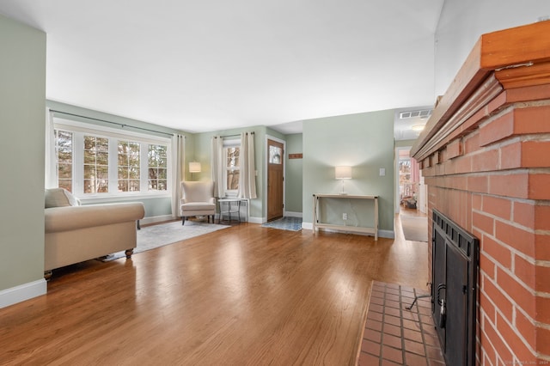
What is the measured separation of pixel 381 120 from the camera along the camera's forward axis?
4.21 meters

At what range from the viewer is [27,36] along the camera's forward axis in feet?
6.49

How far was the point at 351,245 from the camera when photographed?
11.9 feet

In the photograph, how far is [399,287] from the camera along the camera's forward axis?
6.32ft

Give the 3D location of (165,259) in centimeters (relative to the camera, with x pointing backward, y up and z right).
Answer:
(-293, -95, -135)

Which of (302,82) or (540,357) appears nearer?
(540,357)

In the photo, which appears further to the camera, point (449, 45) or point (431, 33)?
point (431, 33)

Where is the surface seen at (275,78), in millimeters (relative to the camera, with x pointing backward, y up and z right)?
(-2965, 1300, 5)

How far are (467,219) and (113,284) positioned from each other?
2.74 meters

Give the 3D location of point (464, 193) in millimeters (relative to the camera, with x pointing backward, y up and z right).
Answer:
(-931, -42, 741)

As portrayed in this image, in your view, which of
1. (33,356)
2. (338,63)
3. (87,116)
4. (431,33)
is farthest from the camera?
(87,116)

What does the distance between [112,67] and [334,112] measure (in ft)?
11.1

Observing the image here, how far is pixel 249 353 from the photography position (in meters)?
1.34

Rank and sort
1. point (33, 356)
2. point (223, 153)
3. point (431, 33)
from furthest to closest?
point (223, 153) > point (431, 33) > point (33, 356)

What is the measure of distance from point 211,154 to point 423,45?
4912 mm

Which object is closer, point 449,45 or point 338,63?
point 449,45

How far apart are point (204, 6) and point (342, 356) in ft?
8.11

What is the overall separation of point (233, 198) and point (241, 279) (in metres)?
3.70

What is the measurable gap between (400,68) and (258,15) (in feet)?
5.66

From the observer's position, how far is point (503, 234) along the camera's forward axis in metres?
0.61

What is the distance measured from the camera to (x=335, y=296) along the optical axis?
2.00 meters

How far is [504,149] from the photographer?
0.56m

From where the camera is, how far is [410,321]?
1443 millimetres
